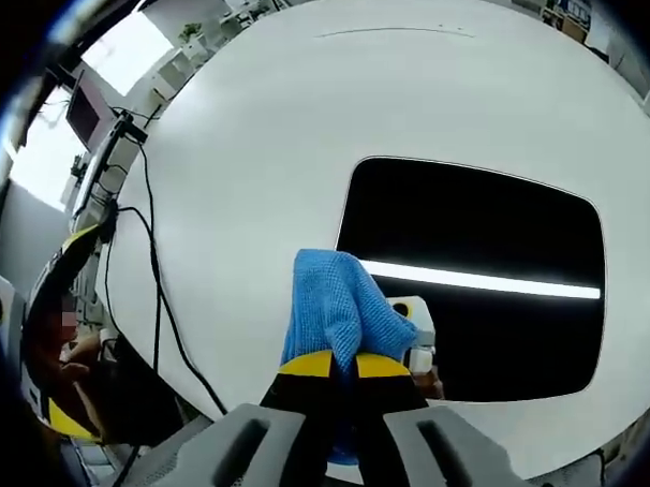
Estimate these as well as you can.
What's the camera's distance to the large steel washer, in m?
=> Not in the image.
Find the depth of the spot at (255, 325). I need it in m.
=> 0.154m.
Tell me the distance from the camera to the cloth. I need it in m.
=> 0.105m.
